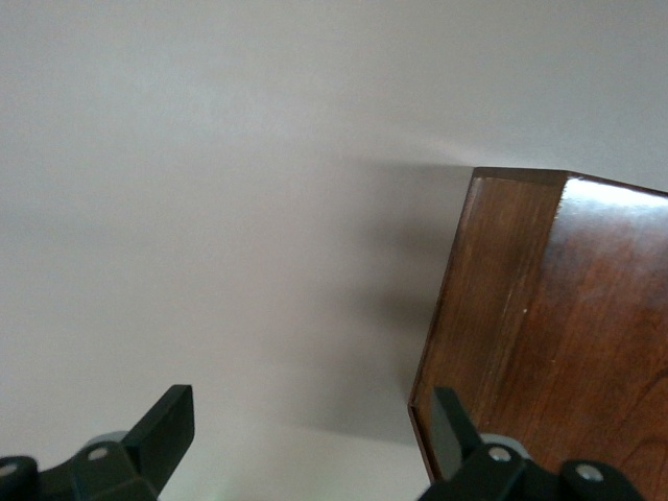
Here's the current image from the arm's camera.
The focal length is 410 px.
Comparing the box located at x=543, y=334 and pixel x=76, y=390, the more distant object is pixel x=76, y=390.
Pixel x=546, y=343 sits 33.3 cm from the camera.
The depth of pixel x=32, y=25 is 47.0 cm.
From where the picture was taken, pixel x=103, y=392 is about 57.6 cm away.
